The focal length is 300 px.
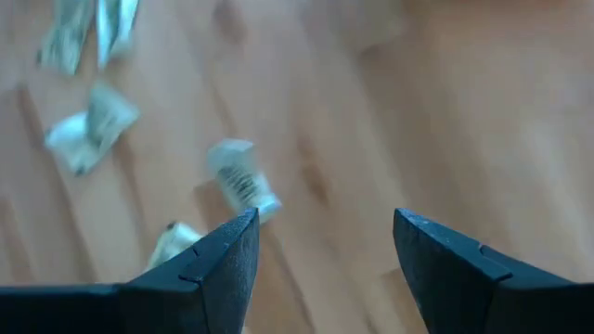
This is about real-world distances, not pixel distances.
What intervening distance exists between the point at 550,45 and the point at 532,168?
0.265ft

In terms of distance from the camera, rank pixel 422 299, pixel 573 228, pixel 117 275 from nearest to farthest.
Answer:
pixel 422 299
pixel 573 228
pixel 117 275

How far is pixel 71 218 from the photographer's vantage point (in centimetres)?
21.5

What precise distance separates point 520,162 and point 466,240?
0.502 feet

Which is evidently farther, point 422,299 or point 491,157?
point 491,157

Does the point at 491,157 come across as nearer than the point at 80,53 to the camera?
Yes

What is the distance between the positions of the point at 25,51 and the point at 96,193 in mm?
119

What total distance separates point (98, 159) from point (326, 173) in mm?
161

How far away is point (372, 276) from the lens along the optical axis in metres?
0.20

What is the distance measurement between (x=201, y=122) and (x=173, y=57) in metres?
0.05

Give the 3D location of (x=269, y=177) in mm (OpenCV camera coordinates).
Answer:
(-22, 6, 206)

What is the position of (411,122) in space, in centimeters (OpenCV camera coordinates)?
(7.3, -3.0, 20.0)

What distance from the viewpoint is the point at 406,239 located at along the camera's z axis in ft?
0.31

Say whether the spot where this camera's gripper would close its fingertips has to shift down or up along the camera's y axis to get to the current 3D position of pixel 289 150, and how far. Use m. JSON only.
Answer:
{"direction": "up", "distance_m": 0.031}

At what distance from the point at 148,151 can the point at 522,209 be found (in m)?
0.26

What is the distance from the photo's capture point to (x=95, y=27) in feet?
0.71

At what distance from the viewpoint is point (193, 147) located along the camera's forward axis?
21.0 cm

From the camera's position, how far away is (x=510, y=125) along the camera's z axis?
0.20 m

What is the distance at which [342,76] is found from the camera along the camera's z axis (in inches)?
8.02

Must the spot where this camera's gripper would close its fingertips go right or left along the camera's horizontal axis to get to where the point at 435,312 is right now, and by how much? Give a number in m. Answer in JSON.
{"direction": "right", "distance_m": 0.025}

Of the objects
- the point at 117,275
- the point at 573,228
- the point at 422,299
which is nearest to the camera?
the point at 422,299

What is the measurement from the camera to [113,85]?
21.5cm

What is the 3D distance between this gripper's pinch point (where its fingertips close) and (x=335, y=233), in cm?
9.6

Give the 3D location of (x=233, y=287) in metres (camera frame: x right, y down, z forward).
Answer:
(-0.018, 0.030, 0.077)

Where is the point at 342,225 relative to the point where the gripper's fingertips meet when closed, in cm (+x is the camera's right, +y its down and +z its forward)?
(1.6, 2.0, 9.2)

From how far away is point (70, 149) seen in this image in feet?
0.68

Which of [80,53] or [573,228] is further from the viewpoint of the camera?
[80,53]
